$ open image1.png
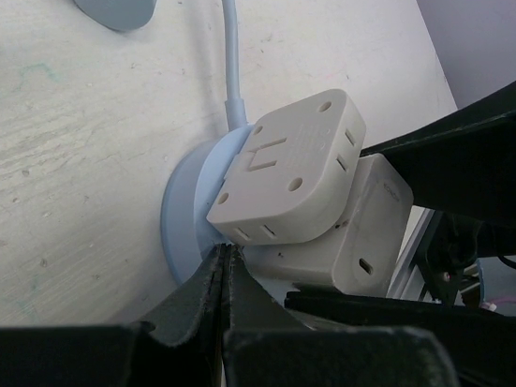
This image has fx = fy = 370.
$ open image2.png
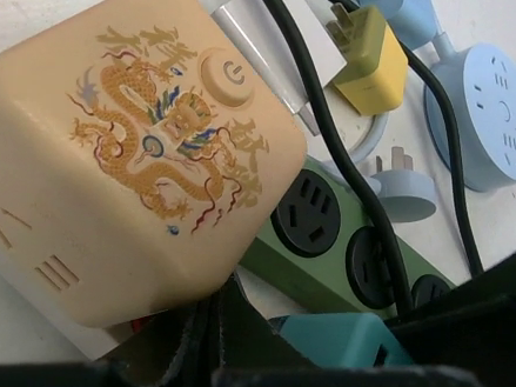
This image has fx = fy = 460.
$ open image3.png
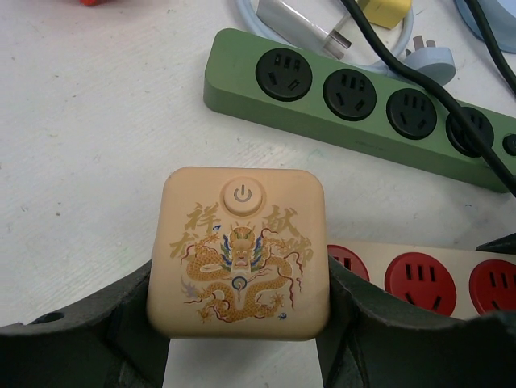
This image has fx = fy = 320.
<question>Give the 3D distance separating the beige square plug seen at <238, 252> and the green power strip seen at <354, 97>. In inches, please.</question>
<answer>I get 5.8 inches.</answer>
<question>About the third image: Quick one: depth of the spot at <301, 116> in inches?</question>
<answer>It's roughly 7.9 inches from the lens.</answer>
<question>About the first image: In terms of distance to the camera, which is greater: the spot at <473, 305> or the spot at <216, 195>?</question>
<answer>Probably the spot at <473, 305>.</answer>
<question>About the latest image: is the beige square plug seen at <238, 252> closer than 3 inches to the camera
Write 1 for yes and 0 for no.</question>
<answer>0</answer>
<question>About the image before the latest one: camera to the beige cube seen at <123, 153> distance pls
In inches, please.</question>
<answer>3.3 inches, roughly.</answer>
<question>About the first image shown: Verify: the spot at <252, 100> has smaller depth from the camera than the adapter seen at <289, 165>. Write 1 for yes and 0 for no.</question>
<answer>0</answer>
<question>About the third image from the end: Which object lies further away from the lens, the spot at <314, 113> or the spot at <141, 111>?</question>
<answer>The spot at <141, 111> is the farther one.</answer>
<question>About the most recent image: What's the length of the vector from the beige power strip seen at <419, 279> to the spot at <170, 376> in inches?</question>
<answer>Close to 5.7 inches.</answer>
